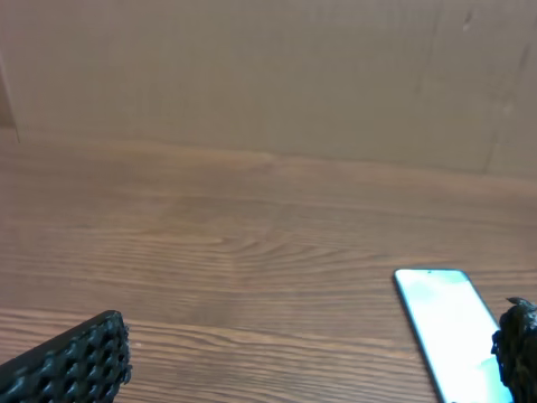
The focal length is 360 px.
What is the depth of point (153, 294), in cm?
32.3
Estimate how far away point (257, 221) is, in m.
0.44
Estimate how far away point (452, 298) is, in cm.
34.0
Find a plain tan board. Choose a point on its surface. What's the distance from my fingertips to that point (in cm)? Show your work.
Where the fingertips would meet: at (299, 330), depth ≈ 9.5 cm
Plain tan board: at (316, 77), depth ≈ 56.7 cm
Forward = object depth − fingertip depth = 56.7 − 9.5 = 47.2 cm
Right of the fingertips ≈ 2.1 cm
Down from the fingertips ≈ -22.8 cm
Straight-line distance = √(forward² + right² + down²) = √(47.2² + 2.1² + (-22.8)²) = 52.5 cm
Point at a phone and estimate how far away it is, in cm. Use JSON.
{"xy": [454, 325], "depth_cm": 31.2}
